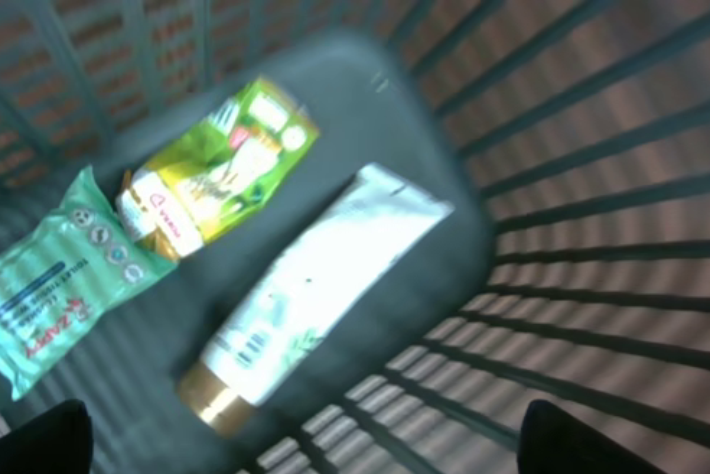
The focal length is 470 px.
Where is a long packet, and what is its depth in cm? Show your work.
Pixel: (211, 179)
Edges: (130, 236), (302, 111)
Span in pixels = sqrt((302 - 130)^2 + (236 - 111)^2) = 213 px
Actual span: about 13.6 cm
Depth = focal length * actual span / span in pixels = 470 * 13.6 / 213 = 30.0 cm
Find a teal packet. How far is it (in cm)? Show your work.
Pixel: (28, 304)
Edges: (11, 247), (85, 334)
Span in pixels = sqrt((85 - 11)^2 + (334 - 247)^2) = 114 px
Actual span: about 6.7 cm
Depth = focal length * actual span / span in pixels = 470 * 6.7 / 114 = 27.6 cm
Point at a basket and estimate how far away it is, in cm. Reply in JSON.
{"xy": [570, 109], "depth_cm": 26.5}
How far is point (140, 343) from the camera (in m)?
0.315
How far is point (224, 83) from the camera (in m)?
0.326
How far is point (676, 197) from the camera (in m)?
0.238
